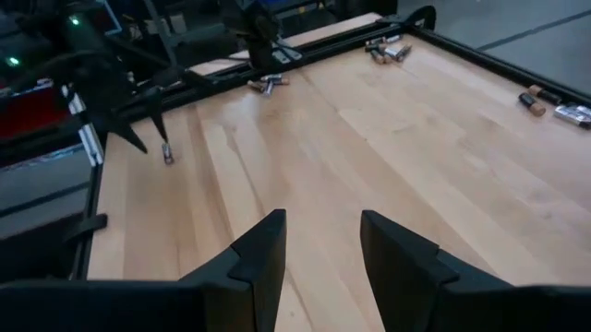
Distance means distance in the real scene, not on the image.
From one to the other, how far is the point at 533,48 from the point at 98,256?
9.599 feet

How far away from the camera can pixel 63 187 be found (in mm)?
1806

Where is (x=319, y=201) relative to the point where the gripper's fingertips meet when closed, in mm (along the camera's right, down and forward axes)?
(19, 27, 288)

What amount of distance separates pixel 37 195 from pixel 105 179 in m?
1.799

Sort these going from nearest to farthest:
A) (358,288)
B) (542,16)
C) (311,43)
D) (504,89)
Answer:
1. (358,288)
2. (504,89)
3. (311,43)
4. (542,16)

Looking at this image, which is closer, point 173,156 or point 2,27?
point 2,27

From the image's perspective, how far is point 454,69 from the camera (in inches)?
23.00

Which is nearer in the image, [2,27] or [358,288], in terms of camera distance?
[358,288]

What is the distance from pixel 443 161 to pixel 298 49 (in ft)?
1.507

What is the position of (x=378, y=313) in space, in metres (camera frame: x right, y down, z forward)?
(0.078, 0.141, 0.287)

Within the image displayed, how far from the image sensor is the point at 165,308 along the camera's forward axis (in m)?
0.035

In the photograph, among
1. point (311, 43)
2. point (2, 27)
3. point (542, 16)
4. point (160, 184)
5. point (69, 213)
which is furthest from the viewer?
point (542, 16)

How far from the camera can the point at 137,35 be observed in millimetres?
2455

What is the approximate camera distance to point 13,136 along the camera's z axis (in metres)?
0.595

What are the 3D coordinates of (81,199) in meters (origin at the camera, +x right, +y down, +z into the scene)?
(-1.241, 0.187, 1.699)

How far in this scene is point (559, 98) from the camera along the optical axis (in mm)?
457

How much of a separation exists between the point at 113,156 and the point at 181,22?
2.716 m

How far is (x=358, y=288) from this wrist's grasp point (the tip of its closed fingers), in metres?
0.231

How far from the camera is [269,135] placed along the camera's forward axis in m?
0.521

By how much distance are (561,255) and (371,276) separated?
1.064 ft

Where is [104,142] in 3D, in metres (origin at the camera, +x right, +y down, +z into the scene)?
(-0.378, -0.049, 0.581)

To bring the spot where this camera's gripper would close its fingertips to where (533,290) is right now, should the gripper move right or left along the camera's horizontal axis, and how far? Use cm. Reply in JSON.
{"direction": "right", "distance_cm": 2.0}

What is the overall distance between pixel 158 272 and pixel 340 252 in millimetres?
218

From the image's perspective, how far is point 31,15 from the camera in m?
0.343

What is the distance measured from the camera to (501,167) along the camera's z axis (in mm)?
392

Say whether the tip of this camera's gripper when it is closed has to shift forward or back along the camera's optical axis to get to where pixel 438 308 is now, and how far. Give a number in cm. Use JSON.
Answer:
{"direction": "back", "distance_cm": 5.0}
